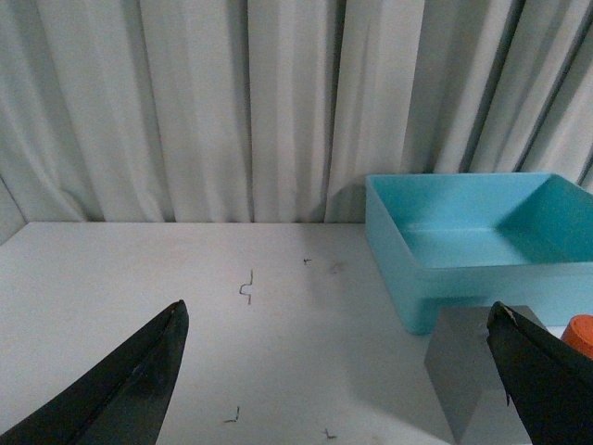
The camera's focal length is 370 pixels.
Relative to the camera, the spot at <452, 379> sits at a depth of 326 millimetres.
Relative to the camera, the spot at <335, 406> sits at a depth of 354 millimetres.
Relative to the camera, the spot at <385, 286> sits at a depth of 503 millimetres.
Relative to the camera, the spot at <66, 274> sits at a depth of 516 millimetres.
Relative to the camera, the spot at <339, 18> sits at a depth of 473 millimetres.
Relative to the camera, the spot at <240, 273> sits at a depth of 525 millimetres.
